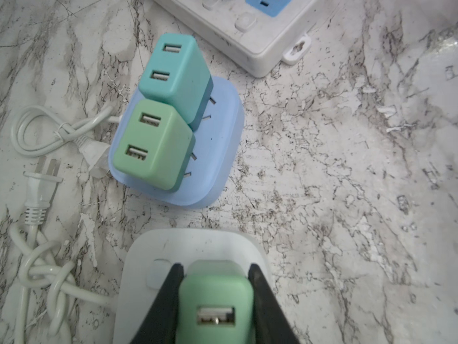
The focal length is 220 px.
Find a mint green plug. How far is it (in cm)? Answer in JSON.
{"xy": [216, 296], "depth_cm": 7.3}
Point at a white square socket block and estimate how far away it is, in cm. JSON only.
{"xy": [260, 39], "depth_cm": 16.8}
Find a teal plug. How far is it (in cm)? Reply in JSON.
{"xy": [176, 81], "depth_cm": 11.9}
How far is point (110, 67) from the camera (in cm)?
24.1
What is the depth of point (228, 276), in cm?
7.5
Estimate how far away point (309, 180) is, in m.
0.16
